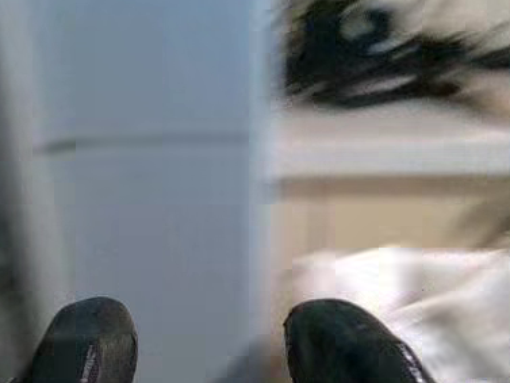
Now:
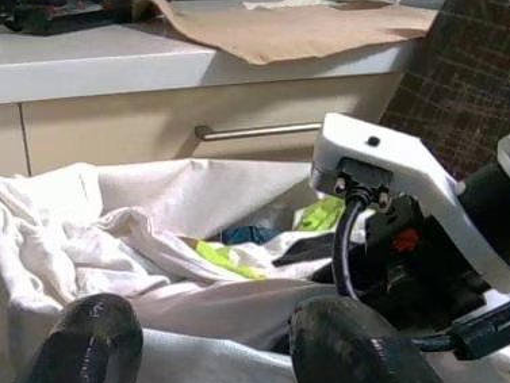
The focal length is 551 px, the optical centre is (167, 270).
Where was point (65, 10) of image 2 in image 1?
[368, 87]
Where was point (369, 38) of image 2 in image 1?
out of view
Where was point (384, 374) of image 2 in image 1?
on the gripper
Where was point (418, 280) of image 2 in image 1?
out of view
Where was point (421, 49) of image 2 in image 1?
out of view
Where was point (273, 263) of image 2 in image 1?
out of view
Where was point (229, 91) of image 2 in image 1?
out of view
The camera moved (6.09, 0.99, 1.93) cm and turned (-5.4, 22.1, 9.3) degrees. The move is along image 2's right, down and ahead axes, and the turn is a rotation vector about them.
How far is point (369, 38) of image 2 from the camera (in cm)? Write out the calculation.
Match in image 1: out of view, so can't triangulate
Depth ≈ 59.3 cm
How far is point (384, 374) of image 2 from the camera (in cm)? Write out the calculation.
Match in image 1: it moves with the camera, so can't triangulate
Depth ≈ 7.0 cm
